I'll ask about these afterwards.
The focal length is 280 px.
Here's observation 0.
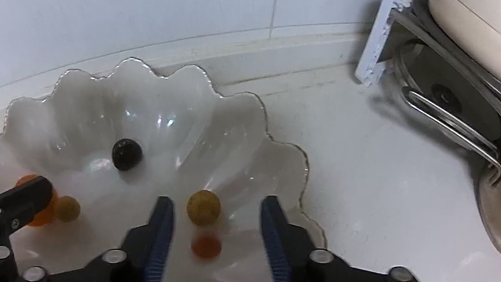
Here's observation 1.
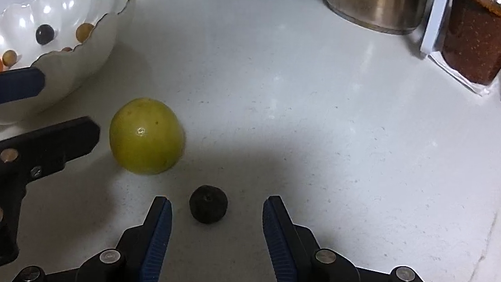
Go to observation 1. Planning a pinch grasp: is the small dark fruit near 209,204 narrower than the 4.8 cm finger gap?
Yes.

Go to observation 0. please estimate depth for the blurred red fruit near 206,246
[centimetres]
19.9 cm.

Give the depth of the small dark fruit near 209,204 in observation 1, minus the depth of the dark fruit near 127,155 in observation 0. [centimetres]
-8.5 cm.

